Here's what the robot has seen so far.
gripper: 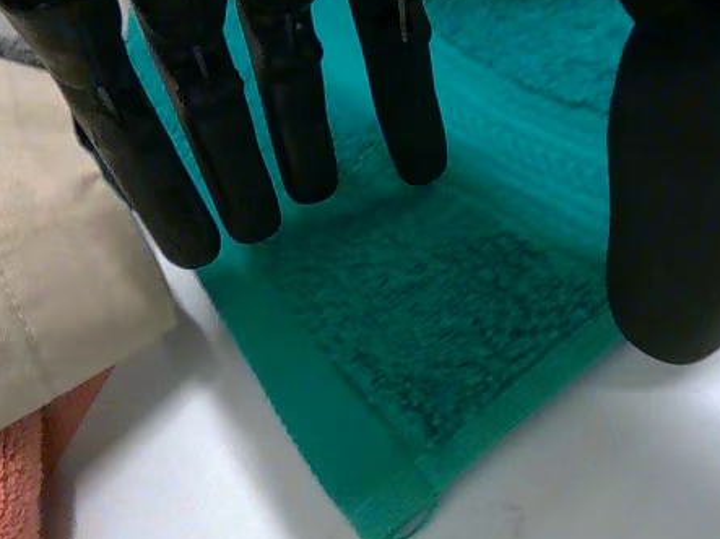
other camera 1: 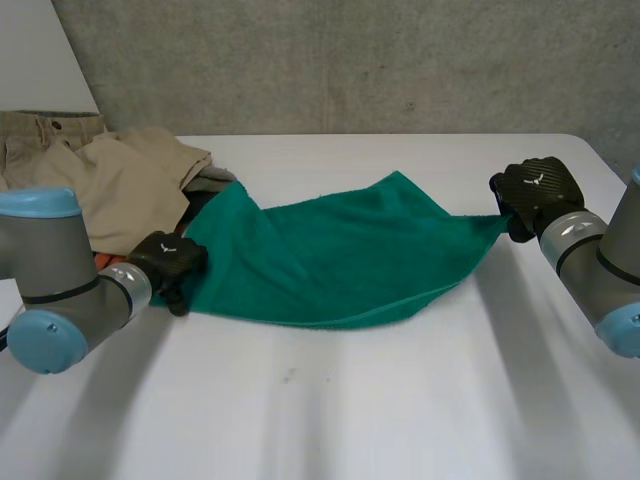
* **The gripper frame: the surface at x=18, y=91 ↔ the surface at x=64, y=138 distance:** 3.3 centimetres
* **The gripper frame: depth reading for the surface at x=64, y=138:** 18.6 centimetres
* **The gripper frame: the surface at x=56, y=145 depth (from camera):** 18.3 centimetres
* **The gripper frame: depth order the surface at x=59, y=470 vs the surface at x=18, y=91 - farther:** the surface at x=18, y=91
